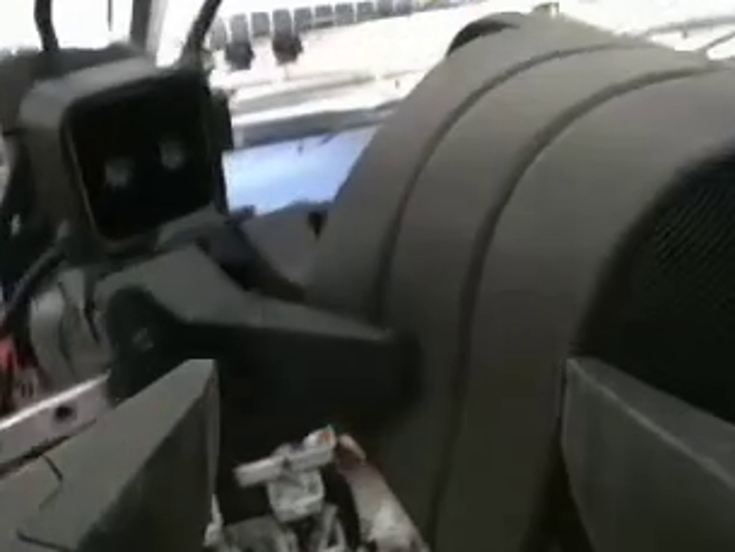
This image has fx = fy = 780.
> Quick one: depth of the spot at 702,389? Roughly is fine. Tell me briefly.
The range from the camera to the spot at 702,389 is 0.14 meters.
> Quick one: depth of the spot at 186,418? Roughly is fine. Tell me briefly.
The range from the camera to the spot at 186,418 is 0.08 meters.
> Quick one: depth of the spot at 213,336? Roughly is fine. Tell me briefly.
The range from the camera to the spot at 213,336 is 0.18 meters.
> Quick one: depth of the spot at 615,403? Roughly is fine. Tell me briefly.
The range from the camera to the spot at 615,403 is 0.09 meters.
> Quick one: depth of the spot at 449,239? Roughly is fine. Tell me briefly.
The range from the camera to the spot at 449,239 is 0.15 meters.
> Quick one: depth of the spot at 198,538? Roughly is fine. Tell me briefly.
The range from the camera to the spot at 198,538 is 0.09 meters.
